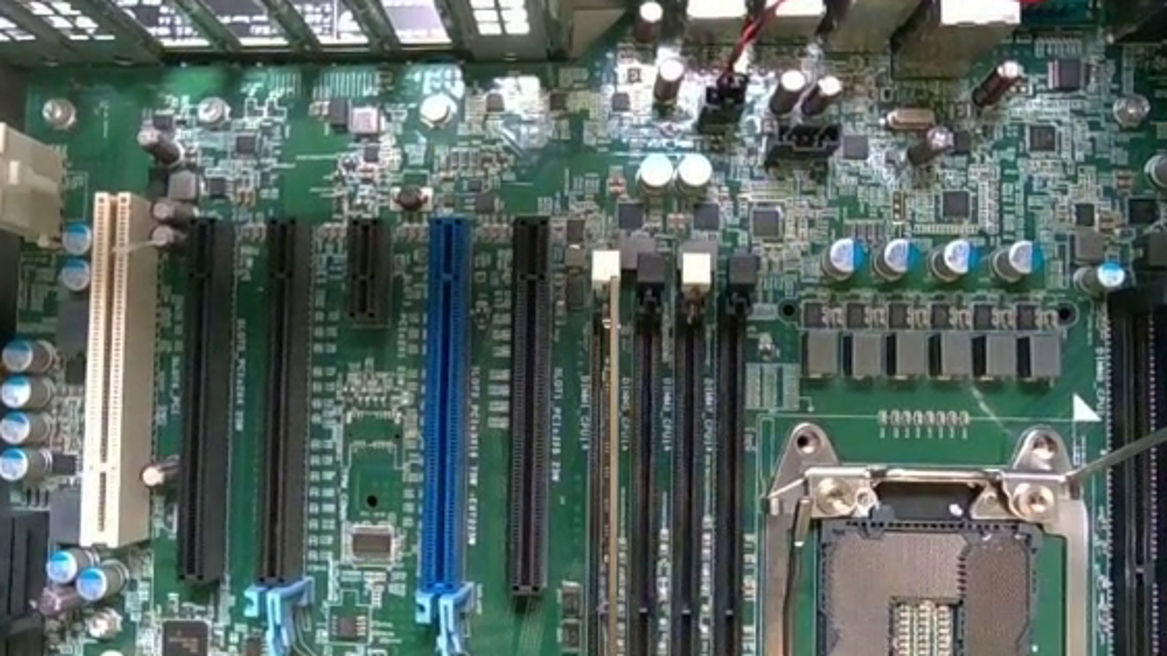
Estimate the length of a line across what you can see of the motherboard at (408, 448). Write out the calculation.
Physical span ~ 27.2 cm
Opposite edges: (4, 455), (1107, 436)
Apparent span = sqrt((1107 - 4)**2 + (455 - 436)**2) = 1103 px
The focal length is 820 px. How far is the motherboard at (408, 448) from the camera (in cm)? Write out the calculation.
Depth = focal length * physical span / apparent span = 820 * 27.2 / 1103 = 20.2 cm
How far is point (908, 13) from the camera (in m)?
0.184
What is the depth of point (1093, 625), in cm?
19.4
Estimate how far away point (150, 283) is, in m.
0.206
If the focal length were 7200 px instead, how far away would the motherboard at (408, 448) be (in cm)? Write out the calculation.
Depth = focal length * physical span / apparent span = 7200 * 27.2 / 1103 = 177.6 cm
